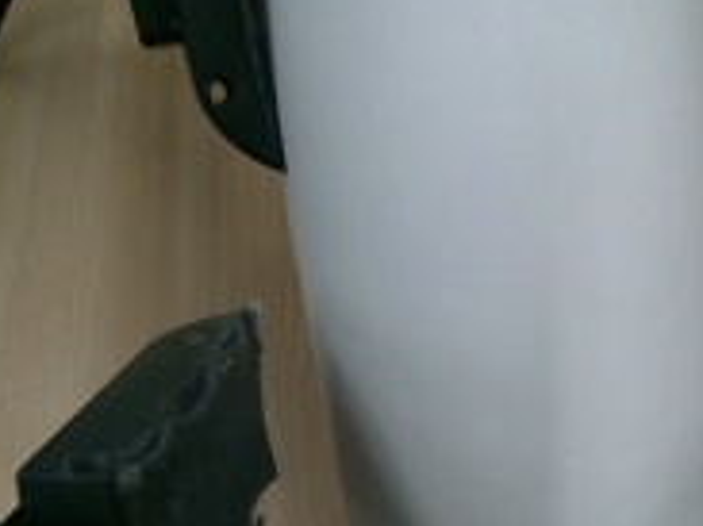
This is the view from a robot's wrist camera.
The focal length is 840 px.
- Is the spot at [689, 193] further away from the camera than the spot at [71, 228]? True or false?
= false
- What is the distance between the camera and the spot at [432, 117] in cm? Leave out the unit.
= 8.7
- Which is nearer in depth, the spot at [201, 155] or the spot at [462, 416]?
= spot at [462, 416]
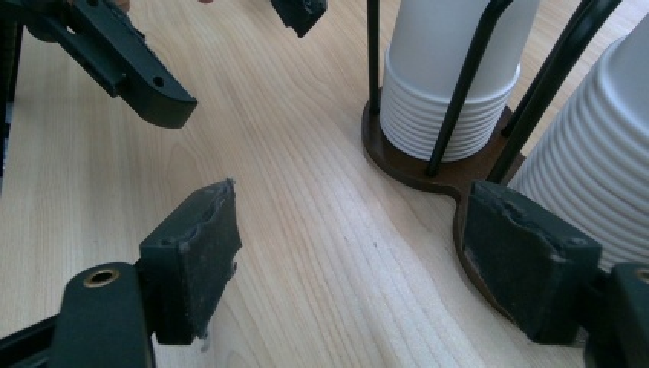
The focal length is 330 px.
- Is the spot at [362, 29] further away from the camera than the spot at [531, 177]? True or false?
= true
- What is the distance between the camera and the spot at [185, 19] in cm? Leave out the unit.
= 35.9
- Which is nearer in depth, the spot at [548, 264] or the spot at [342, 269]?
= spot at [548, 264]
